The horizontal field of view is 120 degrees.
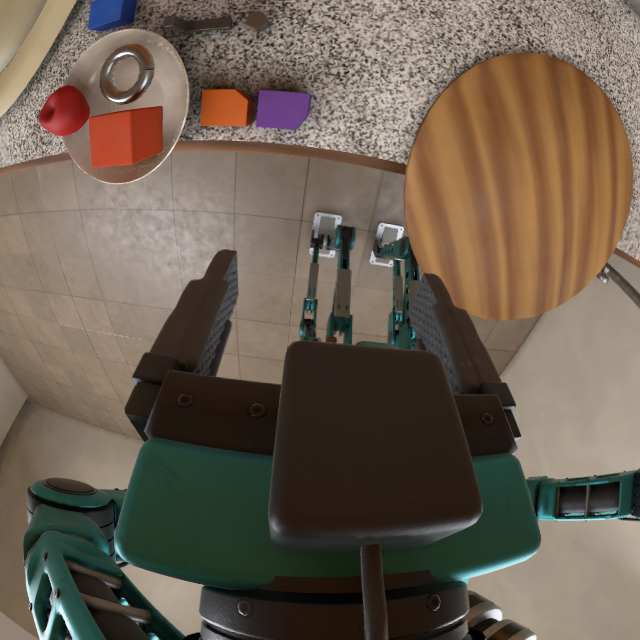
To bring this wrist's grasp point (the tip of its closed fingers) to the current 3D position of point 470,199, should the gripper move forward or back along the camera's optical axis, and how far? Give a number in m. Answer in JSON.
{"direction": "forward", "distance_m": 0.152}

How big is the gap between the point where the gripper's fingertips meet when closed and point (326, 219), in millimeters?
1153

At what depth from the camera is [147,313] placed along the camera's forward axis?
1633mm

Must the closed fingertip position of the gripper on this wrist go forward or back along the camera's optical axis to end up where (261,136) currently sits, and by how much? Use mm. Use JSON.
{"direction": "forward", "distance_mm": 133}

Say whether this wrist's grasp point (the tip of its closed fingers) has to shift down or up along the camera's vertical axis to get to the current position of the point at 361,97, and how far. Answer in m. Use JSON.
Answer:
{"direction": "up", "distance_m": 0.214}

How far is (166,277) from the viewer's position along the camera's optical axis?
146.9 centimetres

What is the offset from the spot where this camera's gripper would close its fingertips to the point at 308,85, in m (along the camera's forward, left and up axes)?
(0.095, 0.017, 0.225)

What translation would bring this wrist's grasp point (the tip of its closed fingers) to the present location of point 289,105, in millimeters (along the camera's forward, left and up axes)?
(87, 34, 189)

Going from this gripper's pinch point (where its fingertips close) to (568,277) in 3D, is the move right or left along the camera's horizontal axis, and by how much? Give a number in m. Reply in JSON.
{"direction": "right", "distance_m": 0.385}

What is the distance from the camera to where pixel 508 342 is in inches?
67.19

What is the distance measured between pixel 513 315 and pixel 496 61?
1.199ft

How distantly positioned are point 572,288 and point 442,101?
361mm

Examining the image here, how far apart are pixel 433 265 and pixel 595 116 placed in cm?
32.0

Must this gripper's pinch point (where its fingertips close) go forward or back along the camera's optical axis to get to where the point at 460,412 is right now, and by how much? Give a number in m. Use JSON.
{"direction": "back", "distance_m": 0.084}

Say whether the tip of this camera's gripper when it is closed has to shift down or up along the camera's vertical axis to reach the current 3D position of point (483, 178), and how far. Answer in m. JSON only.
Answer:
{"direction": "up", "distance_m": 0.143}

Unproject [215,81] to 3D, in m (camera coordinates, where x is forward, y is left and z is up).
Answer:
(0.245, 0.113, 0.257)

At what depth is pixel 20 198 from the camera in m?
1.08

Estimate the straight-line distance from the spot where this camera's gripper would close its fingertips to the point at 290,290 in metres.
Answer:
1.37

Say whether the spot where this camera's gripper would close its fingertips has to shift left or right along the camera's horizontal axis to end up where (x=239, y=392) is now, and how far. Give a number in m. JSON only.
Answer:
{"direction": "left", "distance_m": 0.024}

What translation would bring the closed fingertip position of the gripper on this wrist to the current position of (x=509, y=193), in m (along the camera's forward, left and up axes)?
(0.139, -0.223, 0.133)
